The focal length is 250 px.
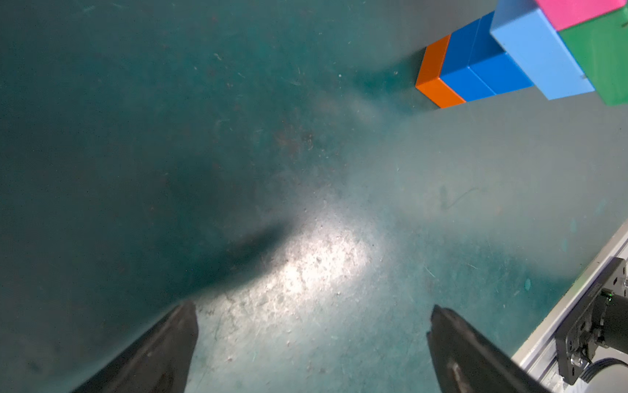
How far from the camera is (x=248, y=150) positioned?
12.1 centimetres

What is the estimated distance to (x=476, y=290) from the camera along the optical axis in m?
0.214

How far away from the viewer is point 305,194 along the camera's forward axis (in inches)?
5.38

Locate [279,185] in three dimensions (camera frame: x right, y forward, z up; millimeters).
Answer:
(-18, 130, 6)

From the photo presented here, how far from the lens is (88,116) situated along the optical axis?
94mm

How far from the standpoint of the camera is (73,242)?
3.77 inches

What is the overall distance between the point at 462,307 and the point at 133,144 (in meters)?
0.249

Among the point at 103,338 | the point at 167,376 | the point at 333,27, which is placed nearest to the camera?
the point at 167,376

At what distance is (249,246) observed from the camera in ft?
0.412

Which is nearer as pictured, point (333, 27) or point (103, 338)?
point (103, 338)

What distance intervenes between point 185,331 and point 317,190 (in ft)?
0.275

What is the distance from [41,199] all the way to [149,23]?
76 millimetres

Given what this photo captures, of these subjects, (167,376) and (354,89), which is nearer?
(167,376)

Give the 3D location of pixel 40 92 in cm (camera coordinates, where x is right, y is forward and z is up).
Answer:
(-10.0, 8.8, 3.6)

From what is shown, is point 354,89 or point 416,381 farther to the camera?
point 416,381

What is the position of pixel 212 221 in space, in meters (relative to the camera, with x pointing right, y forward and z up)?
(-0.048, 0.117, -0.011)

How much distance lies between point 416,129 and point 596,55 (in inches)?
3.43

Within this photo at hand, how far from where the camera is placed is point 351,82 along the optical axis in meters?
0.143

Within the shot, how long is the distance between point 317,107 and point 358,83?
32mm

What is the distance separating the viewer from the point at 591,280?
0.322 metres

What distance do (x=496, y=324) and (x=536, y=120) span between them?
0.617ft

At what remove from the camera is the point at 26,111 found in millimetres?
87

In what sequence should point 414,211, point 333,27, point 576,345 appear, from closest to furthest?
point 333,27 → point 414,211 → point 576,345
